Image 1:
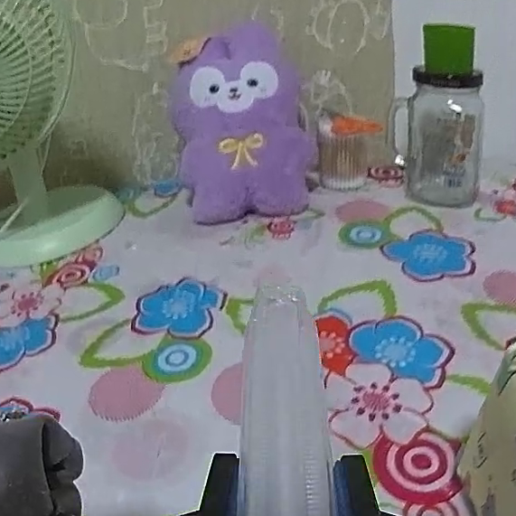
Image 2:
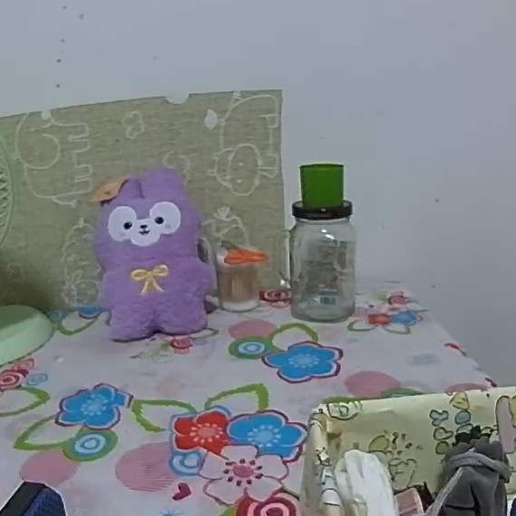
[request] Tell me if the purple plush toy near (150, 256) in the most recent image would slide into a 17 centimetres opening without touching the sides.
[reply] Yes.
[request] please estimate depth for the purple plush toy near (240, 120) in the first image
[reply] 52.1 centimetres or so.
